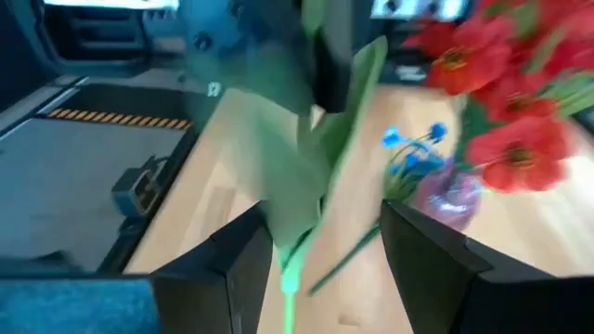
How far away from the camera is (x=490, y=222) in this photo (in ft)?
1.315

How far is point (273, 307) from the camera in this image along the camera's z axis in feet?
1.009

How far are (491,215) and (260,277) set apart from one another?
0.429 meters

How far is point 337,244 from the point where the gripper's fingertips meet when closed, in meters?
0.273

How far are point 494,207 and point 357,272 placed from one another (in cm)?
23.4

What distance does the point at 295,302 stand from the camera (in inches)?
12.29

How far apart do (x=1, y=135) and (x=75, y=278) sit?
8.315 feet

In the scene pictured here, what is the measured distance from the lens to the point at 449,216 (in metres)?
0.297

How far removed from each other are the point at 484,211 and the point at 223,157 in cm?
39.6

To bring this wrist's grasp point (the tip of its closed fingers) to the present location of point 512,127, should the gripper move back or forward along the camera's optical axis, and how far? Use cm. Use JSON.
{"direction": "forward", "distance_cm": 2.6}

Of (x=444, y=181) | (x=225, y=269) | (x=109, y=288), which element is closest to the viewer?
(x=109, y=288)

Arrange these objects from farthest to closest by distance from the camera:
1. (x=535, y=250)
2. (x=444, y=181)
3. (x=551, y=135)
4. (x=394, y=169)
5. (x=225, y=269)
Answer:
(x=394, y=169), (x=535, y=250), (x=444, y=181), (x=551, y=135), (x=225, y=269)

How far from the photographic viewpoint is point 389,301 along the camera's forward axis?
315mm

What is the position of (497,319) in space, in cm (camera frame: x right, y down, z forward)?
(3.5, 2.7, 5.2)

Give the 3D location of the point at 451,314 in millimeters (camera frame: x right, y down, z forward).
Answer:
(34, 33, 65)

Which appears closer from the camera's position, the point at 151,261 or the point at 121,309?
the point at 121,309

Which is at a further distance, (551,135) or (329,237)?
(329,237)

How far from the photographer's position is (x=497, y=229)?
0.390 meters

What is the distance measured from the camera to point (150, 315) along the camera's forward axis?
0.116 feet

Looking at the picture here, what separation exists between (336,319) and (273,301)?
0.067m

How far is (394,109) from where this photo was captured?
24.23 inches

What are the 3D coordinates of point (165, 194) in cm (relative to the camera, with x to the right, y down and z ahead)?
(-18.4, 4.1, 42.1)

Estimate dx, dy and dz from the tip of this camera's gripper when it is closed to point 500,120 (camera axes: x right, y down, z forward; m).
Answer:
(0.102, -0.043, 0.055)

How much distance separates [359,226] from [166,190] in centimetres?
27.3

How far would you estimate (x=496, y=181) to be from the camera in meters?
0.136

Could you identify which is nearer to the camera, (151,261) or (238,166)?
(151,261)

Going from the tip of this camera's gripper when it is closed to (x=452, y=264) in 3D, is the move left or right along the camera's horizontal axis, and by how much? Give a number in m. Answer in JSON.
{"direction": "right", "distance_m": 0.023}
